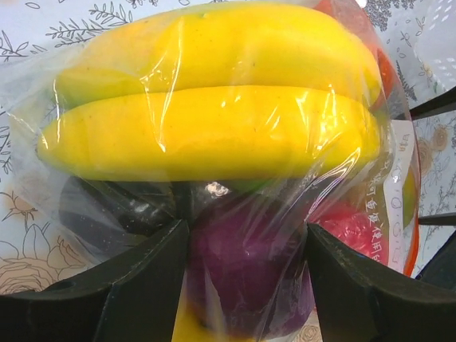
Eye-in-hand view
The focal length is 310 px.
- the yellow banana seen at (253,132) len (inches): 5.7
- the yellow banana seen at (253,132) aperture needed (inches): 1.4
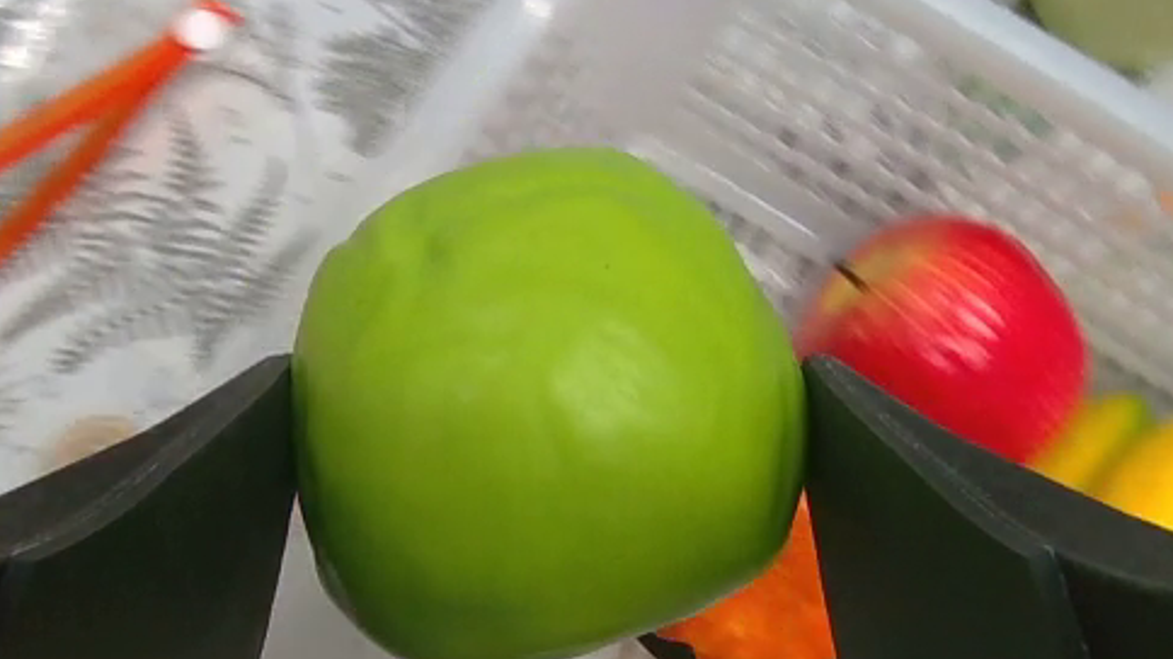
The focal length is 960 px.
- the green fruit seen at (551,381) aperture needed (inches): 2.7
